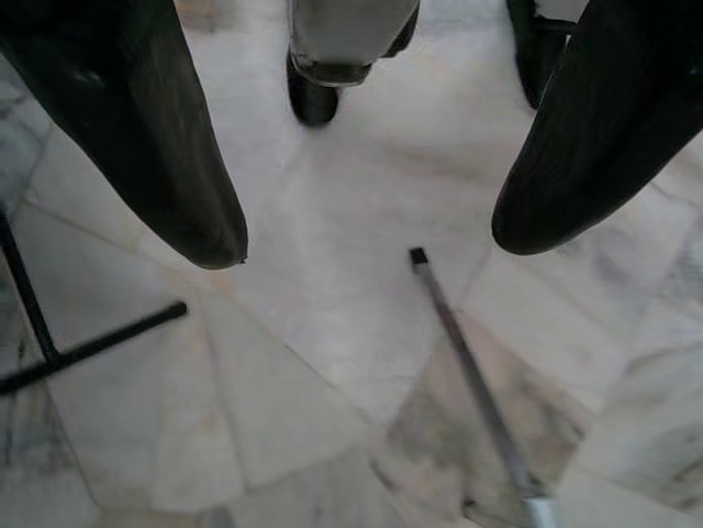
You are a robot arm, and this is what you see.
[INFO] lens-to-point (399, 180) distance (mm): 631
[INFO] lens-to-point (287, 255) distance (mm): 633
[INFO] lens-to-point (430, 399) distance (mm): 670
